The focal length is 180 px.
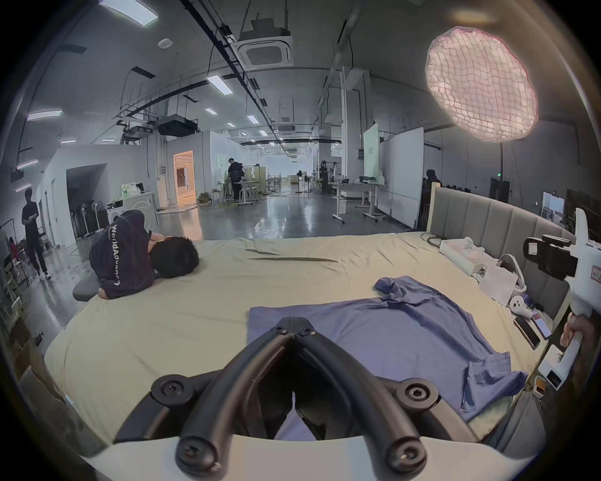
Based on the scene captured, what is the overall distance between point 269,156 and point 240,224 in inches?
170.41

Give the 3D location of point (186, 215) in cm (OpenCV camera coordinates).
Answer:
(-336.7, -76.0, 452.7)

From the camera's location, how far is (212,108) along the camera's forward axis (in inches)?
202.11

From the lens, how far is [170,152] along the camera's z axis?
18.144ft

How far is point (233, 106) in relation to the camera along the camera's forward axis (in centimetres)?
531.0

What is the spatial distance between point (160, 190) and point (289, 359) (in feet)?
26.431

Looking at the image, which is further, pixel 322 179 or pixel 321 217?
pixel 322 179

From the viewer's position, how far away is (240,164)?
5752 mm

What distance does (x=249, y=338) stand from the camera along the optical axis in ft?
1.272

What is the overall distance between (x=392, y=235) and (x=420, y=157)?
2178mm

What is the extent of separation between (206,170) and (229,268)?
270.52 inches

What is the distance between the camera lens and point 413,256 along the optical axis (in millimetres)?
790

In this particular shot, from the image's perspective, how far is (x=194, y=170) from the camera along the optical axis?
19.570 feet

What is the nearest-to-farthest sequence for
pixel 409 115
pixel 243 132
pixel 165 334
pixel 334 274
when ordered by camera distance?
1. pixel 165 334
2. pixel 334 274
3. pixel 409 115
4. pixel 243 132

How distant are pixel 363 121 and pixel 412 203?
418.0cm

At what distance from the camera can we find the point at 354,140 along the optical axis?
17.139 ft

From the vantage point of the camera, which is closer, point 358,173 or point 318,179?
point 358,173

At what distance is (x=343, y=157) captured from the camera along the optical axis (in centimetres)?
561.6

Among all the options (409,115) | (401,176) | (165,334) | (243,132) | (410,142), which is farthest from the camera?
(243,132)

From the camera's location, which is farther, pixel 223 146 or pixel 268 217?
pixel 223 146

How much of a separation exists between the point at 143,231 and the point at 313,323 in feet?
2.604

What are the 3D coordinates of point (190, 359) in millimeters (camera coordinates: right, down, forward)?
(-257, 277, 302)

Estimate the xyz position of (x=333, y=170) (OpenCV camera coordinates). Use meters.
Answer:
(1.260, -2.751, 6.456)
